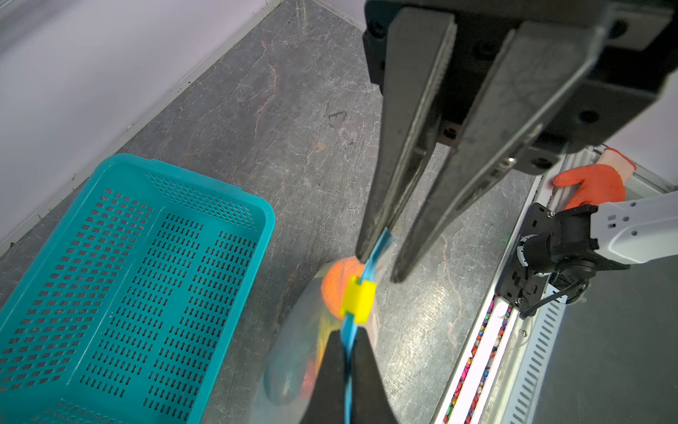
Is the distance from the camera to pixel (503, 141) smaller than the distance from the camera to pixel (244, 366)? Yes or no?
Yes
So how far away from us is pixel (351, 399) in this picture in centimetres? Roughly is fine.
7
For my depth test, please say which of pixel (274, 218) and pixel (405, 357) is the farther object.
pixel (405, 357)
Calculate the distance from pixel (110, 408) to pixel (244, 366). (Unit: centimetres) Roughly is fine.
18
